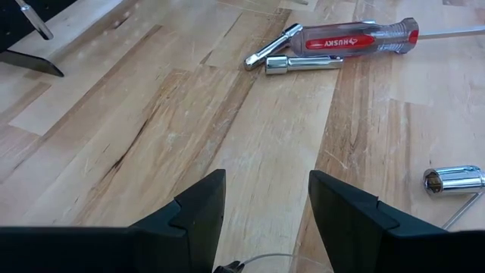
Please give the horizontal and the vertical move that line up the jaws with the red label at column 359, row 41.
Move 90 mm right and 63 mm up to align with the red label at column 359, row 41.
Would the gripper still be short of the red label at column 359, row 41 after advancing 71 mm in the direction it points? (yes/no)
yes
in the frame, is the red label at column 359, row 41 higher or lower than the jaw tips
In the frame, the red label at column 359, row 41 appears higher than the jaw tips.
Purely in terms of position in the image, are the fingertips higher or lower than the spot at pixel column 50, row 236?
The fingertips are higher in the image.
